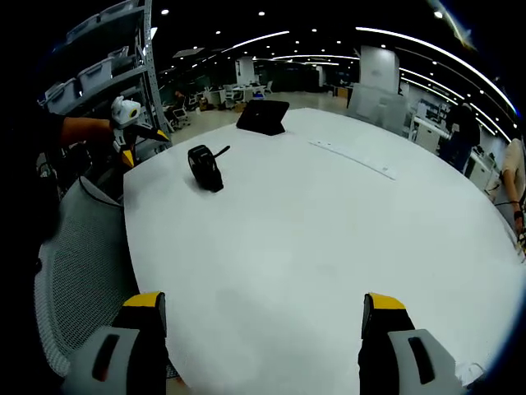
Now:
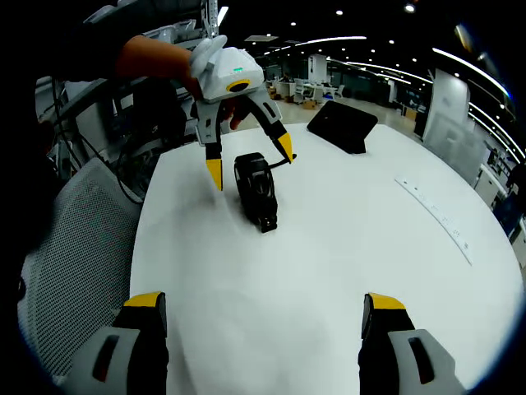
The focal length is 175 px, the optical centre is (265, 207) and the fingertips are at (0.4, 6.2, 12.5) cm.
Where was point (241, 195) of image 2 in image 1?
[195, 176]
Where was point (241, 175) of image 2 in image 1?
[194, 160]
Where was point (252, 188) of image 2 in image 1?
[202, 163]
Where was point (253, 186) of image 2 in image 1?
[202, 162]
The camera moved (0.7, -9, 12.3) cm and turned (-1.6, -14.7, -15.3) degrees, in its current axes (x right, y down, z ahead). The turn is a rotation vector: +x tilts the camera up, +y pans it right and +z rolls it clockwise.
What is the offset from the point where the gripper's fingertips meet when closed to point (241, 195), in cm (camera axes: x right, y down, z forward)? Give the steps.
Same point in image 1: (195, 176)
Lens distortion: too large to triangulate
Depth ≈ 27.2 cm
Right of the camera = (x − centre x) × depth ÷ focal length = (241 − 265) × 27.2 ÷ 175 = -3.7 cm
Down from the camera = (y − centre y) × depth ÷ focal length = (195 − 207) × 27.2 ÷ 175 = -1.9 cm
From the fingertips = (right, down, depth) − fingertips = (-3.7, -1.9, 27.2) − (0.4, 6.2, 12.5) = (-4.1, -8.1, 14.7) cm
Between the fingers? no
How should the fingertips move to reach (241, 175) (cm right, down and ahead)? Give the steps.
Same point in image 1: (194, 160)
Lens distortion: too large to triangulate
Depth ≈ 25.2 cm
Right of the camera = (x − centre x) × depth ÷ focal length = (241 − 265) × 25.2 ÷ 175 = -3.5 cm
Down from the camera = (y − centre y) × depth ÷ focal length = (175 − 207) × 25.2 ÷ 175 = -4.6 cm
From the fingertips = (right, down, depth) − fingertips = (-3.5, -4.6, 25.2) − (0.4, 6.2, 12.5) = (-3.9, -10.8, 12.7) cm
Between the fingers? no
